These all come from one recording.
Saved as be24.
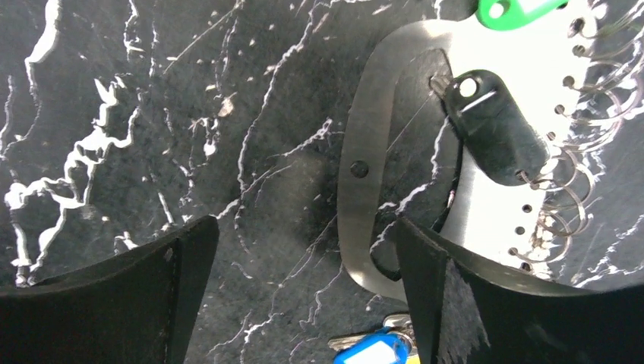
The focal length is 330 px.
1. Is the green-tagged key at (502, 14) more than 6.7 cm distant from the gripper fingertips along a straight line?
Yes.
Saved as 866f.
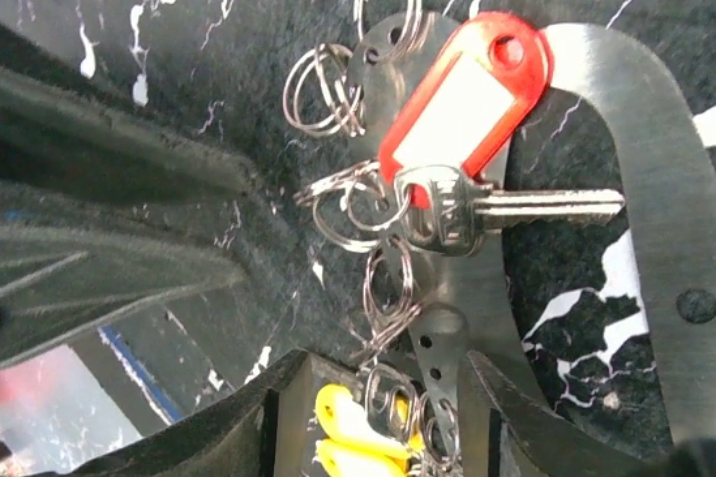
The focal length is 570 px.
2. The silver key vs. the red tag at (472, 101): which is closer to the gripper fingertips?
The silver key.
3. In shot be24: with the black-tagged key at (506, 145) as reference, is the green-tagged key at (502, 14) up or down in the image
Up.
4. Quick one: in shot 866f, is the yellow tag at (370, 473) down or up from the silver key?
Down.
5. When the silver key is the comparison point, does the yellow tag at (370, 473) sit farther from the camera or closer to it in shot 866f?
Farther.
